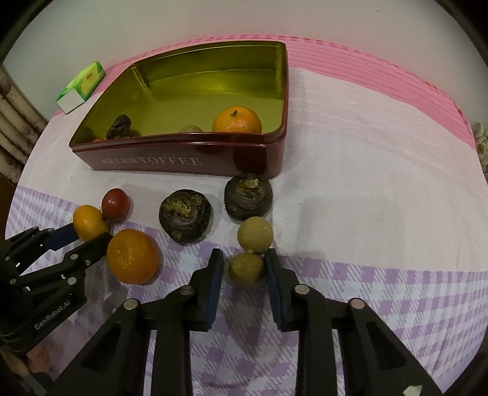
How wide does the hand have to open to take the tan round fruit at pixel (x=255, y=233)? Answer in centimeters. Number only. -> 2
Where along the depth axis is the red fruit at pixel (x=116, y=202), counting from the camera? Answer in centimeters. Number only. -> 13
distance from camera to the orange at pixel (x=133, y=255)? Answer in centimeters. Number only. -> 11
